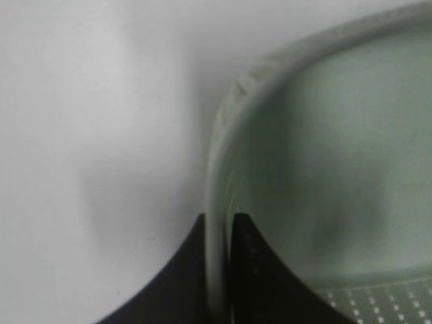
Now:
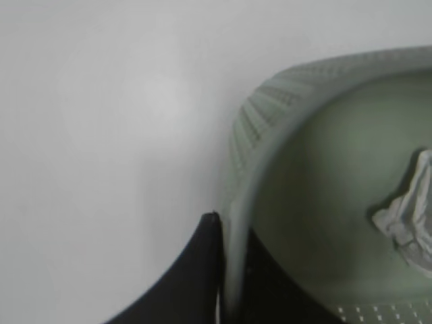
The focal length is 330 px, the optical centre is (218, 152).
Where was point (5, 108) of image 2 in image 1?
out of view
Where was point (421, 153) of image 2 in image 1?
out of view
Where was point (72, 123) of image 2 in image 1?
out of view
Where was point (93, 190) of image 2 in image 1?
out of view
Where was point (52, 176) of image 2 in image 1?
out of view
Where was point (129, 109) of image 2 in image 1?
[7, 75]
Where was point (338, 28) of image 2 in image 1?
out of view
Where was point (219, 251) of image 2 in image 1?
on the gripper
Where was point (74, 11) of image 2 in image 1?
out of view
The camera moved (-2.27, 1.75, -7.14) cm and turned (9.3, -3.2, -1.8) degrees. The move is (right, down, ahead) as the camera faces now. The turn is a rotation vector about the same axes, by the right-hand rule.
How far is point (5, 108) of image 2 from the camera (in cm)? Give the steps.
Same point in image 1: out of view, so can't triangulate
Estimated depth ≈ 23.2 cm
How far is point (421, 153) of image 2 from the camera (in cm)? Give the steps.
Same point in image 1: out of view, so can't triangulate
Estimated depth ≈ 18.8 cm
